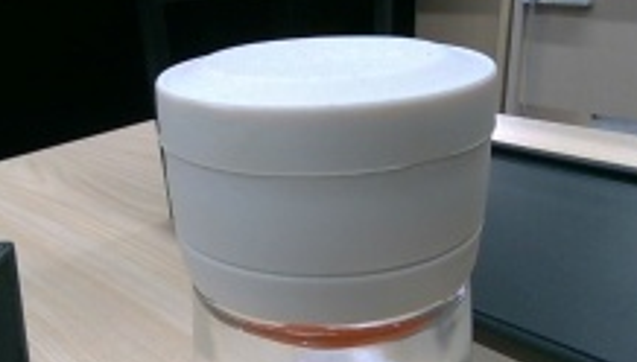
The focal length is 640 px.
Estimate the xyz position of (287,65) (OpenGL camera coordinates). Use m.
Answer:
(-0.005, 0.019, -0.106)

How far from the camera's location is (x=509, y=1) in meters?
1.729

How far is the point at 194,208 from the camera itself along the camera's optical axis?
10.4 cm

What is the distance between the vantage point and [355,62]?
108 millimetres

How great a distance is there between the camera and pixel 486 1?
1.776 m

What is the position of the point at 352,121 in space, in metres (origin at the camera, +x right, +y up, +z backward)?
(0.005, 0.008, -0.091)

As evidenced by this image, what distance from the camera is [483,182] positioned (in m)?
0.111

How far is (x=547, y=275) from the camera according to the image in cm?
32.8

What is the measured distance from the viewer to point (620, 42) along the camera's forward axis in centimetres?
161.0

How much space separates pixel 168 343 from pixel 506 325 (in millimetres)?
156

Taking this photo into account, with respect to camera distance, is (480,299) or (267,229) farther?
(480,299)

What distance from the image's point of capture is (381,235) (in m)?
0.098

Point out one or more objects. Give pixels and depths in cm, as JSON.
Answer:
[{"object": "white-capped jar", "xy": [325, 307], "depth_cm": 10.2}]

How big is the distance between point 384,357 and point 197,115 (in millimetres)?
52

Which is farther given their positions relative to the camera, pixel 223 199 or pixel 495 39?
pixel 495 39

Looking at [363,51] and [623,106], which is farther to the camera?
[623,106]

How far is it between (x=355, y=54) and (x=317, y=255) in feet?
0.127

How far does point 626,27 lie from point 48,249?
5.103 feet
